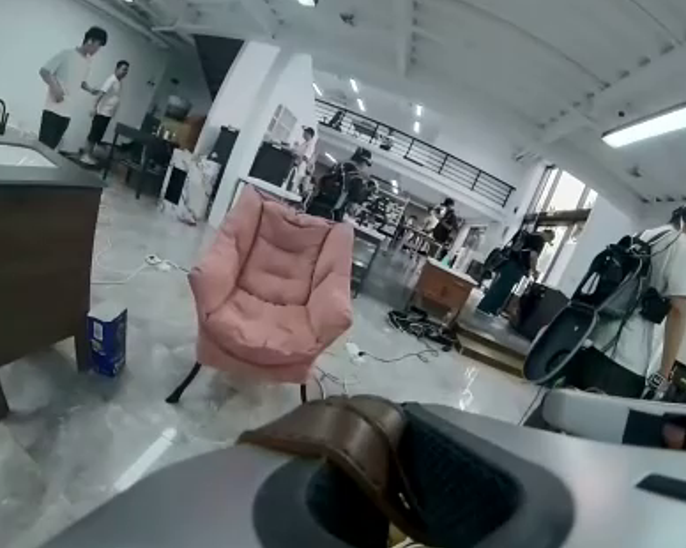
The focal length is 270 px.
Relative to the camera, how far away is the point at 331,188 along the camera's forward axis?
2.567 metres

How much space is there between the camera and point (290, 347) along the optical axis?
965 millimetres

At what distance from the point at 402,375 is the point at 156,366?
148.6 cm

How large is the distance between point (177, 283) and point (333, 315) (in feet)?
4.661

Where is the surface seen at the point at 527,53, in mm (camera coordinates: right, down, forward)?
(1462, -1910, 1530)

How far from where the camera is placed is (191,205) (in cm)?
319.3

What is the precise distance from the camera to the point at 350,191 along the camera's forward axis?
2.634 metres

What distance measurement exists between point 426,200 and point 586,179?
4.929 metres

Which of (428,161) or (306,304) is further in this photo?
(428,161)

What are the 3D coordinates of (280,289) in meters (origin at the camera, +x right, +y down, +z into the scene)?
(-0.304, 0.072, 1.301)

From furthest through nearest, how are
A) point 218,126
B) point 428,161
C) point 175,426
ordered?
point 428,161, point 218,126, point 175,426

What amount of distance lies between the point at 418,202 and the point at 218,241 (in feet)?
23.060

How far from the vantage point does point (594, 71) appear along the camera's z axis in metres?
1.217

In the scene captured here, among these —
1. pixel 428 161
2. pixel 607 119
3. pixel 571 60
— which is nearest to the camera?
pixel 571 60

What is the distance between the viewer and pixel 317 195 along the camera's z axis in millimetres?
2596

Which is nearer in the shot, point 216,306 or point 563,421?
point 563,421

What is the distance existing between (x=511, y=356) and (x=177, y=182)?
15.024ft

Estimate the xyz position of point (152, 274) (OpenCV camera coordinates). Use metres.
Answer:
(-1.370, 0.004, 1.788)

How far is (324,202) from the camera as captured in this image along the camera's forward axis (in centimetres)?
257.8

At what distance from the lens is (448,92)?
261.8 cm

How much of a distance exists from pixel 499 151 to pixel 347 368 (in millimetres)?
7358

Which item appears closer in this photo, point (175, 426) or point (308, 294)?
point (175, 426)

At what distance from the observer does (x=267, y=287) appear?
1.275 m
